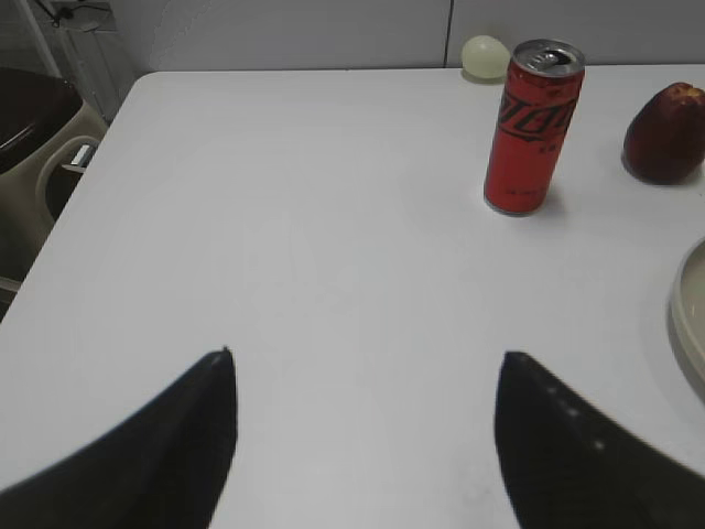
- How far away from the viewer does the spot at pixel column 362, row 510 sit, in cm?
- About 32.0 centimeters.
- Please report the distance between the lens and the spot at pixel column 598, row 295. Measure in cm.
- I'd say 42.8 centimeters.
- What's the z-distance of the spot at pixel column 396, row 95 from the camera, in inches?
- Estimated at 25.2 inches.
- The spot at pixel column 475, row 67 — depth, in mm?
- Roughly 650 millimeters.
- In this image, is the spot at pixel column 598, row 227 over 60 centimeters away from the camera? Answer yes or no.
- no
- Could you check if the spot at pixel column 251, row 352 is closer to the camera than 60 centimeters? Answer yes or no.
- yes
